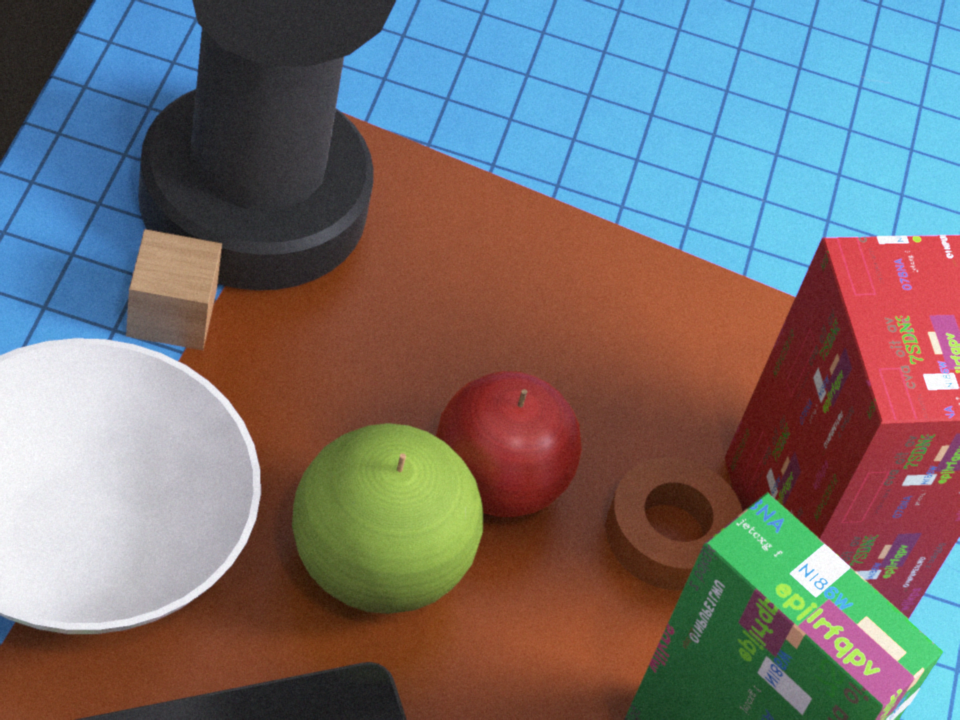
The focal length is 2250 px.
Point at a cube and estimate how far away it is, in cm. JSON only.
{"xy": [173, 289], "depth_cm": 102.5}
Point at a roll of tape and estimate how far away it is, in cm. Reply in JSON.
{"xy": [675, 490], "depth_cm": 103.3}
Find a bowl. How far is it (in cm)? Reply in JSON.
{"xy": [115, 485], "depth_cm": 99.5}
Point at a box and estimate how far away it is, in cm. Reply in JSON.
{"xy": [865, 410], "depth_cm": 89.6}
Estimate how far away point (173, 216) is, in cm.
105.5
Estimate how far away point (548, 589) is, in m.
1.005
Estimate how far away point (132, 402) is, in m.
0.999
